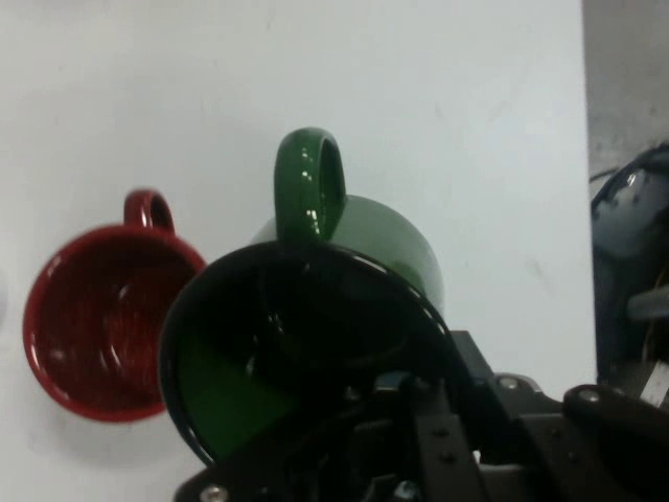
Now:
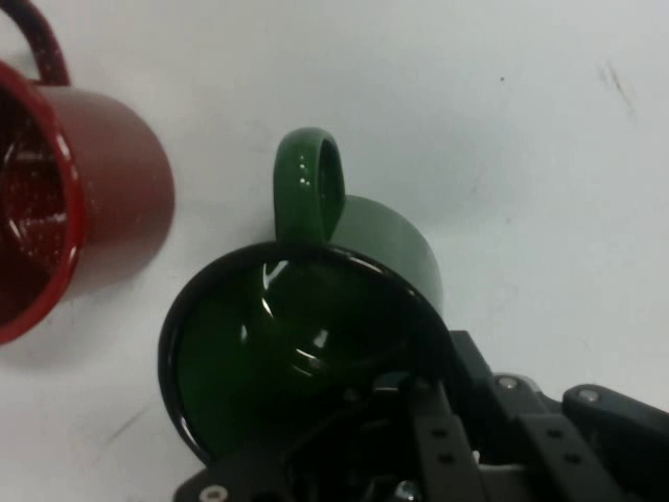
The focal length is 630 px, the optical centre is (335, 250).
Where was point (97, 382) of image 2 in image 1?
[161, 482]
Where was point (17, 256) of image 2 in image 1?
[115, 376]
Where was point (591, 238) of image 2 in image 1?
[532, 366]
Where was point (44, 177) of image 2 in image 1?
[144, 317]
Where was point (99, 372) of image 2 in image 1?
[164, 474]
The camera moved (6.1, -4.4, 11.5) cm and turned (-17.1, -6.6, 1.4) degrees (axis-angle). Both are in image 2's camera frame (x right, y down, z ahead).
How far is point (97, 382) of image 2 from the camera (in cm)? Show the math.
In image 1: (161, 482)
Lens distortion: small
With the camera's turn undone = (161, 482) rotated by (17.1, 6.6, -1.4) degrees = (248, 284)
Shift in x = 248 - 97 = 151 px
Pixels from centre = 248 - 335 = -87 px
Depth = (focal length × move right - pixels from centre × move ahead) / shift = (630 × 6.1 - (-87) × 11.5) / 151 = (3843 - (-1000.5)) / 151 = 4843.5 / 151 = 32.1 cm
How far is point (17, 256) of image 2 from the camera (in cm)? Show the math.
In image 1: (115, 376)
Lens distortion: small
With the camera's turn undone = (115, 376) rotated by (17.1, 6.6, -1.4) degrees = (197, 189)
Shift in x = 197 - 17 = 180 px
Pixels from centre = 197 - 335 = -138 px
Depth = (focal length × move right - pixels from centre × move ahead) / shift = (630 × 6.1 - (-138) × 11.5) / 180 = (3843 - (-1587)) / 180 = 5430 / 180 = 30.2 cm
